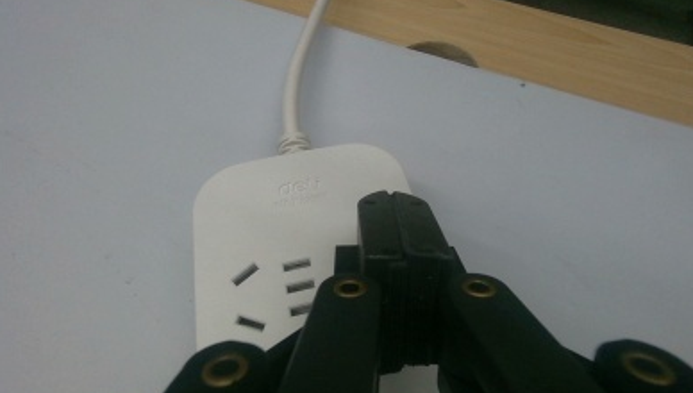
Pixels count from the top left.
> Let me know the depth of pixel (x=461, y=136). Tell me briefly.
Around 17.0 centimetres.
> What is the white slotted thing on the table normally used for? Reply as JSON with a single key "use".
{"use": "supplying mains power to plugged-in devices"}
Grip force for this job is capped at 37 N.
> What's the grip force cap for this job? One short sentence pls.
The grip force cap is 37 N.
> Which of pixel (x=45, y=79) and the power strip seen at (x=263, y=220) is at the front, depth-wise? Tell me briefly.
Looks like the power strip seen at (x=263, y=220).
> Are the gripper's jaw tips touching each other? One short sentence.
Yes, the jaw tips are pressed together.
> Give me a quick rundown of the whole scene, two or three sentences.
A white power strip with its cord running off the top of the frame sits on a pale grey surface. A black gripper with brass-coloured rings at its joints covers part of the strip's right side. A wood-look band with a dark rounded cutout runs along the upper right.
